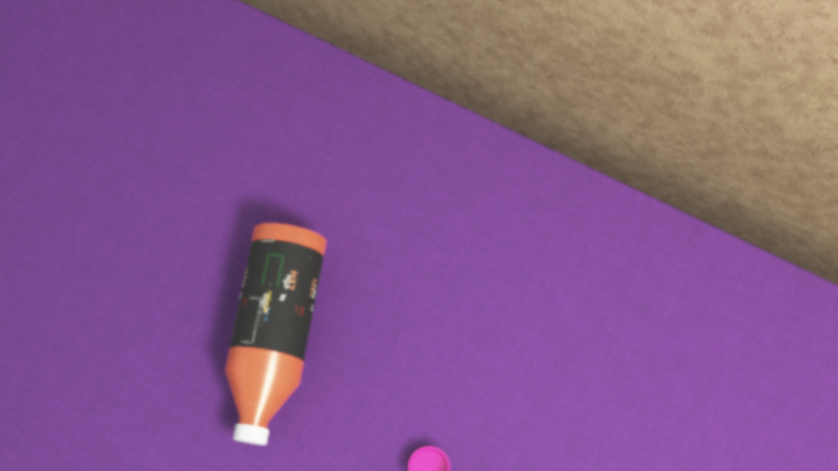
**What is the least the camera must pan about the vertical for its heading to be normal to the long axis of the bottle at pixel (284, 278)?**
around 81°

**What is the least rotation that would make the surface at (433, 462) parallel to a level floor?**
around 1°

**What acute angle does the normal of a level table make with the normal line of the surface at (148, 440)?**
around 0°

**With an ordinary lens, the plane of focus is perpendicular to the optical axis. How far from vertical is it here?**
around 73°

